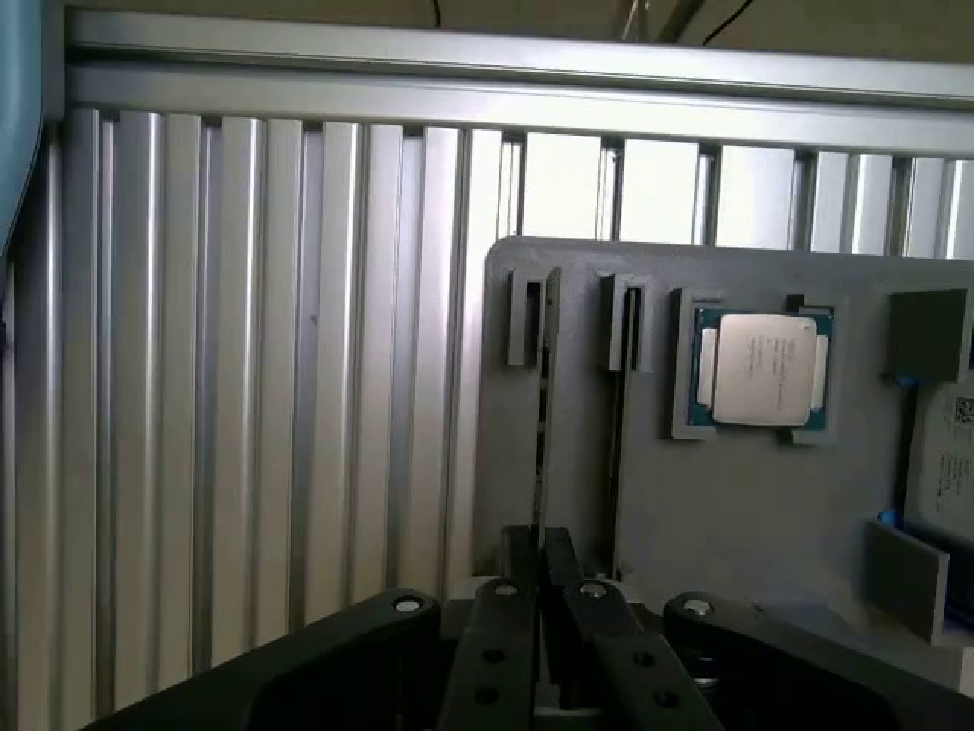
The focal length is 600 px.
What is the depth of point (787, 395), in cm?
22.4
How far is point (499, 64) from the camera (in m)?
0.234
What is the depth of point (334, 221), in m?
0.238
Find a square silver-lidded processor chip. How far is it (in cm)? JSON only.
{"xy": [758, 372], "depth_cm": 22.4}
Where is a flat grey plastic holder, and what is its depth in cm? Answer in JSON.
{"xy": [729, 518], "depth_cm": 24.1}
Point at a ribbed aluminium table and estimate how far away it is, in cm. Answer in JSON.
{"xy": [229, 381], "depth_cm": 24.1}
